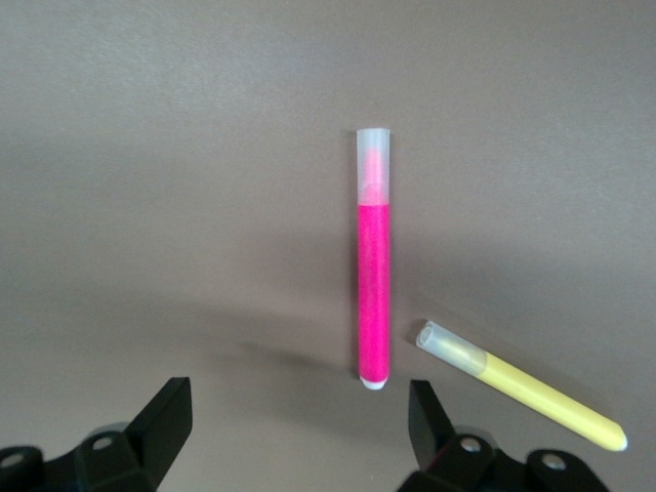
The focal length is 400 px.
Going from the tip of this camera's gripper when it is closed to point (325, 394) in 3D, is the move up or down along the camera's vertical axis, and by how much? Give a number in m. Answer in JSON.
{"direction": "down", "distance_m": 0.021}

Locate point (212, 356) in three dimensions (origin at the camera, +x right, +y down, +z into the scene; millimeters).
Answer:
(-64, 59, 213)

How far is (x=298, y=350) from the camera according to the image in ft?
0.70

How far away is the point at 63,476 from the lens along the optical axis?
0.334 ft

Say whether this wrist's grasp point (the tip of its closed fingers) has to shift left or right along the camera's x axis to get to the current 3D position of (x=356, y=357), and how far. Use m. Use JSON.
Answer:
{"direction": "right", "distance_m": 0.025}

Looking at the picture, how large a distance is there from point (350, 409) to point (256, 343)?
6.4 cm

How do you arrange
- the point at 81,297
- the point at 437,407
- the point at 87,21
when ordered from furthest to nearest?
the point at 81,297 → the point at 87,21 → the point at 437,407

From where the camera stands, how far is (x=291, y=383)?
217 mm

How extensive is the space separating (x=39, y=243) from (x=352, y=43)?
0.601 feet

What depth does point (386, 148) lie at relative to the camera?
18.6 centimetres

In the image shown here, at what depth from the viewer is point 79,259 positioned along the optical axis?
201 mm

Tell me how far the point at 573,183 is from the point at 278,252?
15.3cm

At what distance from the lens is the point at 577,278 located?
0.21 metres

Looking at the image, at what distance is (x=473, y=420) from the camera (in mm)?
224

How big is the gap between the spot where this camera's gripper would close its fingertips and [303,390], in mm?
58

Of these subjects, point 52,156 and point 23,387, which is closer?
point 52,156

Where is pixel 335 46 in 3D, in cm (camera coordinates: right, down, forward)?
(0.2, -9.3, 18.3)

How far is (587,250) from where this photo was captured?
206 mm

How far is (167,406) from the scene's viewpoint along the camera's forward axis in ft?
0.42

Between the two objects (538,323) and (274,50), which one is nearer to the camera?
(274,50)

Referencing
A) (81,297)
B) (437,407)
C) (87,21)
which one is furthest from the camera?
(81,297)

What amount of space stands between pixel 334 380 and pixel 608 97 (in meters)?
0.20

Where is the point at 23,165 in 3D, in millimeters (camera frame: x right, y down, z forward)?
(-150, -40, 191)

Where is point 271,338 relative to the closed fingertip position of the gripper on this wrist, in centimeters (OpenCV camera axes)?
(-2.1, -1.1, 4.8)

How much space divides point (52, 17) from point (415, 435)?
23.3 cm

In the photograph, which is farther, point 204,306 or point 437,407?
point 204,306

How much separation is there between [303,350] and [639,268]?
0.18 metres
